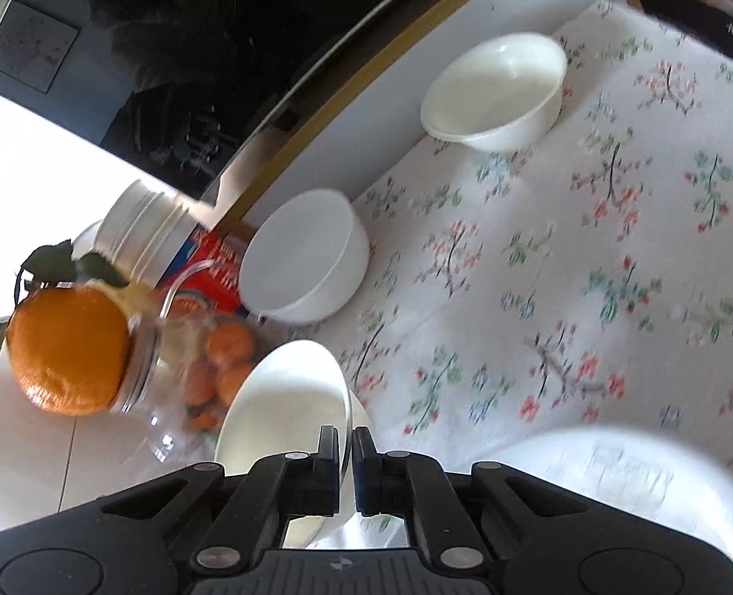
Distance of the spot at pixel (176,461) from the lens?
Roughly 0.291 metres.
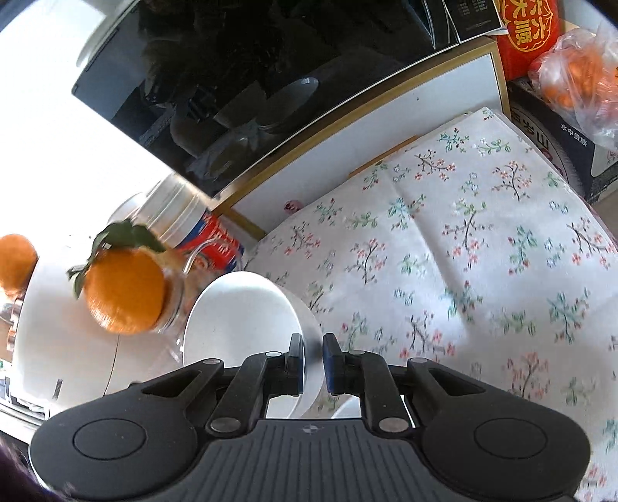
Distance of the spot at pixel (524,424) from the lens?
Roughly 0.046 metres.
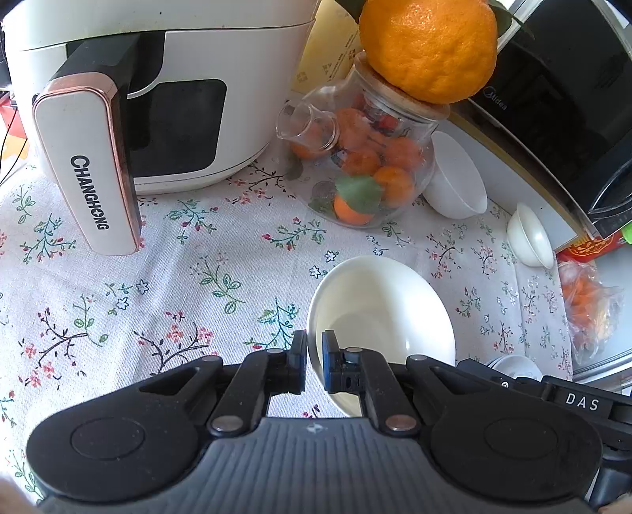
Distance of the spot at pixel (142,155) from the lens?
Roughly 0.154 metres.
